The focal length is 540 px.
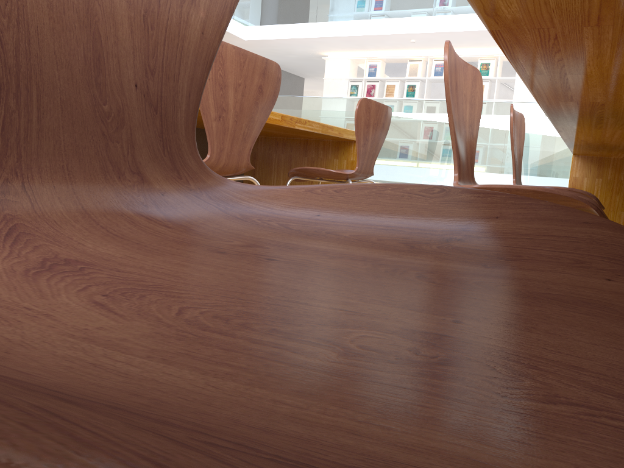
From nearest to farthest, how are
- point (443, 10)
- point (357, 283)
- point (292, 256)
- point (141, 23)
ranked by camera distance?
1. point (357, 283)
2. point (292, 256)
3. point (141, 23)
4. point (443, 10)

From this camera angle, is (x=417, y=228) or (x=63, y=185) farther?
(x=417, y=228)

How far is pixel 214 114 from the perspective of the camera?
135 cm

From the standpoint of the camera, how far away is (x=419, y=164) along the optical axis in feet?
9.49

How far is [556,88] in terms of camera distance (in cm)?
83

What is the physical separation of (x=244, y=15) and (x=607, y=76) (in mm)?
8966

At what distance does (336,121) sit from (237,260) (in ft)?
9.49

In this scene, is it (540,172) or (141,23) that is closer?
(141,23)

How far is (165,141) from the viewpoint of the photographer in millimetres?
329

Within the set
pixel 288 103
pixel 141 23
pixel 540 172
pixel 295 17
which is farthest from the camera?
pixel 295 17

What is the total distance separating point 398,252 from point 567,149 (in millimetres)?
2640

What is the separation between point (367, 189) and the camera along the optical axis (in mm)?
399

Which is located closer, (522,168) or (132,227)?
(132,227)

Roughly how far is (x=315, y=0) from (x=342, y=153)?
6197 mm

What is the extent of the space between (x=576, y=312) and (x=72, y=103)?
9.7 inches

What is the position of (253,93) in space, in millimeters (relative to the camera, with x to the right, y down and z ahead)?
(-157, -378, 1455)

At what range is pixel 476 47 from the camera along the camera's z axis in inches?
317

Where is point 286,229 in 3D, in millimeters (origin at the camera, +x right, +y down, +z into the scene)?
(-16, -3, 335)

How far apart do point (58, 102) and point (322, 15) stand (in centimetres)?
862

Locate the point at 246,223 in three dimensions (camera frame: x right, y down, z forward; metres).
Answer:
(-0.04, -0.01, 0.33)

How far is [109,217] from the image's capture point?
0.88 feet

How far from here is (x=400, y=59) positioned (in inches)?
350

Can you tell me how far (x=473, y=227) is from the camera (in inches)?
13.2
